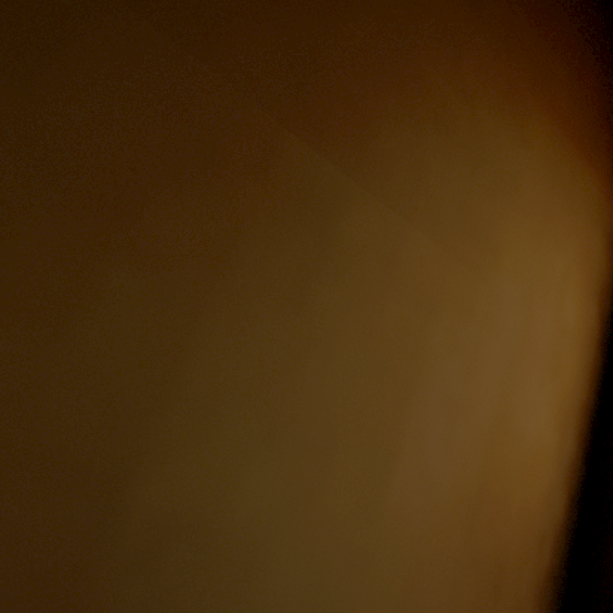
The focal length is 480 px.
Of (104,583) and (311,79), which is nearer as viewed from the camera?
(104,583)

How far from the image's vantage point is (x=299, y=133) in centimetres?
92

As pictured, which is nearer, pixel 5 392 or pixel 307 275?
pixel 5 392

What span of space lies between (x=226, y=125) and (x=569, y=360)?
139 cm

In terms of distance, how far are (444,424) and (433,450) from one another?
2.6 inches

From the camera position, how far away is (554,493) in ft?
5.30

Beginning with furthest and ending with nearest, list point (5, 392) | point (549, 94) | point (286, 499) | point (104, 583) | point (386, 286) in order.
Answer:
1. point (549, 94)
2. point (386, 286)
3. point (286, 499)
4. point (104, 583)
5. point (5, 392)

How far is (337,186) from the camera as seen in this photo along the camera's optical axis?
38.8 inches

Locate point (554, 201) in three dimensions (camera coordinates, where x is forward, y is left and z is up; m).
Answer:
(1.53, -0.80, 0.35)

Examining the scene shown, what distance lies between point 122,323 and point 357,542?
711 millimetres

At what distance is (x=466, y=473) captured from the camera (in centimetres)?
133

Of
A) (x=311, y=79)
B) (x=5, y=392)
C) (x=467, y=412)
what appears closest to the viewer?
(x=5, y=392)

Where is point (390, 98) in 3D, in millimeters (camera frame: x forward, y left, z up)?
(1057, -197, 487)

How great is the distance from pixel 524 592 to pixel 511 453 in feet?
1.38

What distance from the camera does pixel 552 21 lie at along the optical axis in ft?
4.80

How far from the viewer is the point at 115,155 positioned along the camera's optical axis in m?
0.71

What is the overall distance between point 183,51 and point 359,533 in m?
1.03

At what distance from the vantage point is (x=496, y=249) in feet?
4.43

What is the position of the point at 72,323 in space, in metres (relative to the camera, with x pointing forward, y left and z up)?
(0.71, 0.35, -0.02)

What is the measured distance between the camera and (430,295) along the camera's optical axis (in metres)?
1.19

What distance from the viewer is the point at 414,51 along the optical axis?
1.09 meters

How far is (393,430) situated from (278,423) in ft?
1.06

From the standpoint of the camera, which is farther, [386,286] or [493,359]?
[493,359]
